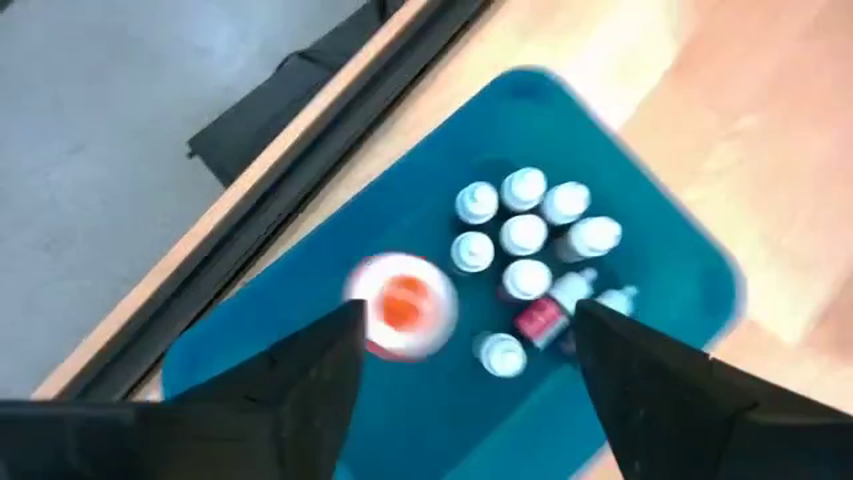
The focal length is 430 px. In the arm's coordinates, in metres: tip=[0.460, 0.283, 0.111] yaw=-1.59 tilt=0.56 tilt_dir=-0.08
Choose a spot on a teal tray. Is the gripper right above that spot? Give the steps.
Teal tray: at (448, 422)
Spot straight below the gripper: (443, 328)
Error right in the picture ~ 0.002 m
Error up in the picture ~ -0.045 m
Picture right, in the arm's axes = (cos(yaw), sin(yaw)) = (cos(-1.59), sin(-1.59)) = (-0.019, -1.000)
Picture up, in the arm's axes = (-sin(yaw), cos(yaw)) = (1.000, -0.019)
Move = error right * picture right + error up * picture up = 0.002 * (-0.019, -1.000) + (-0.045) * (1.000, -0.019) = (-0.045, -0.001) m
Target = tip + move = (0.460, 0.283) + (-0.045, -0.001) = (0.415, 0.282) m
Length of the move = sqrt((-0.045)**2 + (-0.001)**2) = 0.045 m
Lined up (within 0.02 m)? 0.045 >= 0.02, so no
